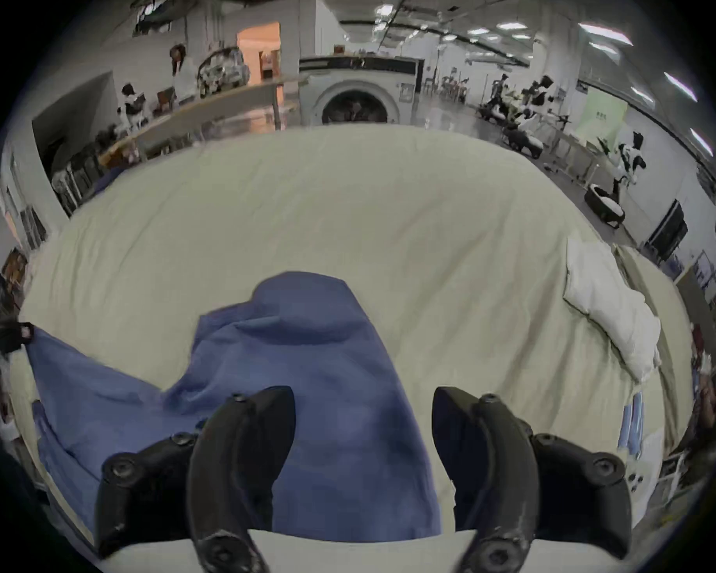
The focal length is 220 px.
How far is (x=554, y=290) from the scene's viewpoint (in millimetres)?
222

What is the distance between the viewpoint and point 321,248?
0.25 meters

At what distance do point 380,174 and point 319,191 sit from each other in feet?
0.37

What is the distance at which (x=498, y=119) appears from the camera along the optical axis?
3844 mm

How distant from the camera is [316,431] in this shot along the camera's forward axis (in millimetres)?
139

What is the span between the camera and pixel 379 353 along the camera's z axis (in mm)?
163

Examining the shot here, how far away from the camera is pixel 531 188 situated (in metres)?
0.40

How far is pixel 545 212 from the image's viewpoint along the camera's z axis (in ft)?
1.10

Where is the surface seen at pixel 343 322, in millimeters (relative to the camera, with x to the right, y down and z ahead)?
(-11, 29, 172)

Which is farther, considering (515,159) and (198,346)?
(515,159)

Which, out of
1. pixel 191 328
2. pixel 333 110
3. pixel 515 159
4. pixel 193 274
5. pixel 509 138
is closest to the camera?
pixel 191 328

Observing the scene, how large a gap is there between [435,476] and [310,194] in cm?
36.2

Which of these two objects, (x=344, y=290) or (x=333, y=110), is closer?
(x=344, y=290)

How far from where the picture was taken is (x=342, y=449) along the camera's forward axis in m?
0.13

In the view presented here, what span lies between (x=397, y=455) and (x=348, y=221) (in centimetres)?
25.2

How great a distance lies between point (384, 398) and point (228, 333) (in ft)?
0.46

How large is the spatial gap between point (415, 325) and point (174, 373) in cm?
24.0

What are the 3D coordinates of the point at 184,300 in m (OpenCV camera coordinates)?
(-0.197, 0.015, 0.202)

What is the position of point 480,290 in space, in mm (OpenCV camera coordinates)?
(133, 4, 218)

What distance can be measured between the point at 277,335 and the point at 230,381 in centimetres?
5.5

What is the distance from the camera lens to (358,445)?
0.13 metres

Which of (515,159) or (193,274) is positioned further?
(515,159)

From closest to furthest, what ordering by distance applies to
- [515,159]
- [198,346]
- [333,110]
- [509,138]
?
1. [198,346]
2. [515,159]
3. [333,110]
4. [509,138]
